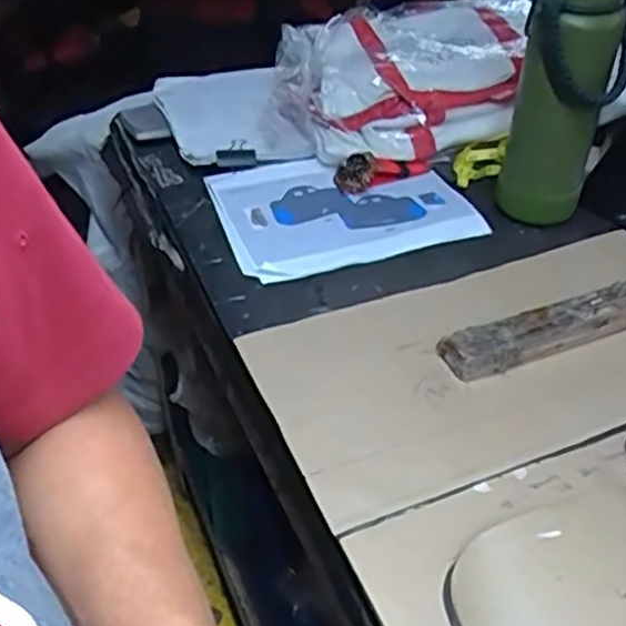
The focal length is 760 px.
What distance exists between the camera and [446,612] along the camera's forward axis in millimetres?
520

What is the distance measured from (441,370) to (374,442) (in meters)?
0.109

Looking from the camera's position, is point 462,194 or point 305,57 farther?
point 305,57

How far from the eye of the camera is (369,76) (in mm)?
1000

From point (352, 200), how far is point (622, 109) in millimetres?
381

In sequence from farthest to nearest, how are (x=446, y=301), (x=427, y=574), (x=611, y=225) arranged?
(x=611, y=225) → (x=446, y=301) → (x=427, y=574)

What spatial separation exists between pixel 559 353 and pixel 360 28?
2.009 feet

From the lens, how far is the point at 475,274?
2.727 ft

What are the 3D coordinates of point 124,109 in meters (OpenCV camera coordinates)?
(-0.281, -0.304, 1.132)

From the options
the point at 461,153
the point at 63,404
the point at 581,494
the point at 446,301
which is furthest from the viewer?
the point at 461,153

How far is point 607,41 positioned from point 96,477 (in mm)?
667

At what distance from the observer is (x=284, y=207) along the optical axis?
0.911m

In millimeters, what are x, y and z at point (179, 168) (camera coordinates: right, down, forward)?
(-180, -195, 1020)

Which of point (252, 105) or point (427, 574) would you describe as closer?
point (427, 574)

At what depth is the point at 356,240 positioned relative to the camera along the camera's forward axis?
0.896 m

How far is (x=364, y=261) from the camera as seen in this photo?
859 millimetres

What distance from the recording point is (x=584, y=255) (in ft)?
2.780

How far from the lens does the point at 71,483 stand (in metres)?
0.350

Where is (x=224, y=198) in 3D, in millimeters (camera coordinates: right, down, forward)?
(-109, -142, 936)

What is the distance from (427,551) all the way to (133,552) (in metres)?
0.286

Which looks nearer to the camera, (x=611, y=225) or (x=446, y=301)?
(x=446, y=301)

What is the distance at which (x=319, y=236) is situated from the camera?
0.905 m

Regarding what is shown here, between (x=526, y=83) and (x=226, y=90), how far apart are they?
1.522 feet
